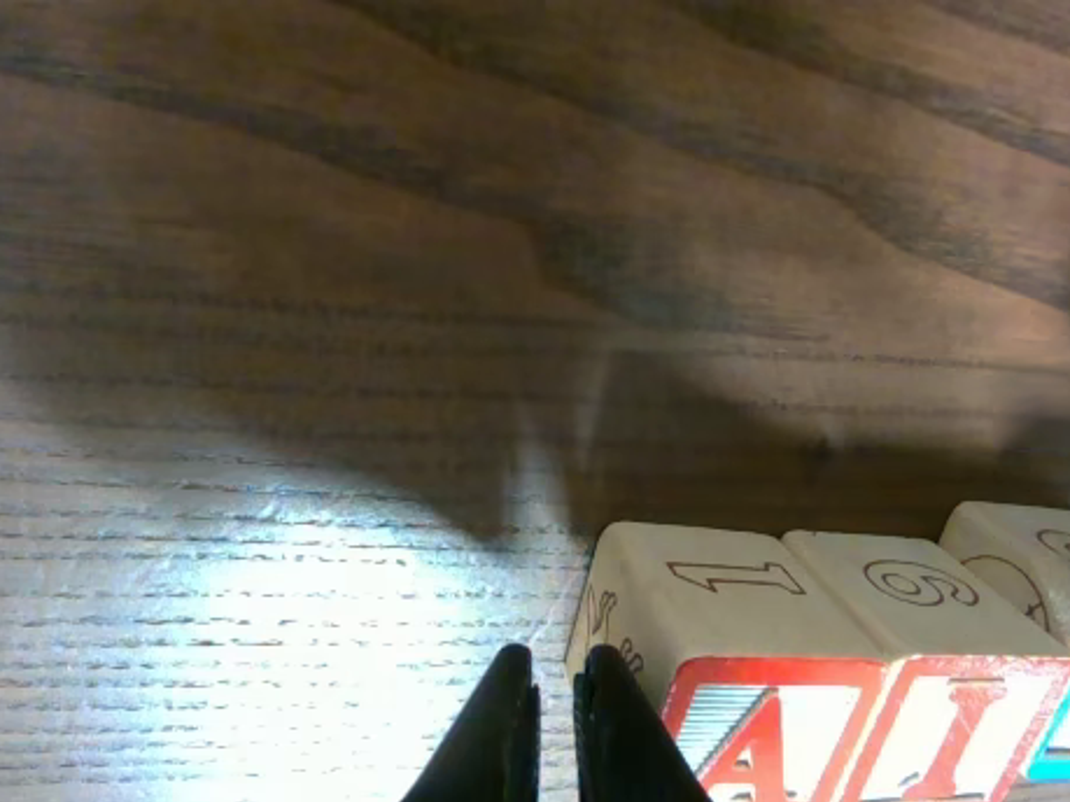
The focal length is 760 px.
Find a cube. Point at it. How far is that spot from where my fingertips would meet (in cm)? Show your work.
Where the fingertips would meet: at (542, 689), depth ≈ 9.5 cm
Cube: at (749, 653), depth ≈ 8.8 cm
Forward = object depth - fingertip depth = 8.8 - 9.5 = -0.7 cm
Right of the fingertips ≈ 2.4 cm
Down from the fingertips ≈ -0.7 cm
Distance = √(forward² + right² + down²) = √((-0.7)² + 2.4² + (-0.7)²) = 2.6 cm
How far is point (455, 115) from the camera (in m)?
0.09
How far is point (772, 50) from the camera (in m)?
0.09
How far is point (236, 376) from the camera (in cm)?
9.1
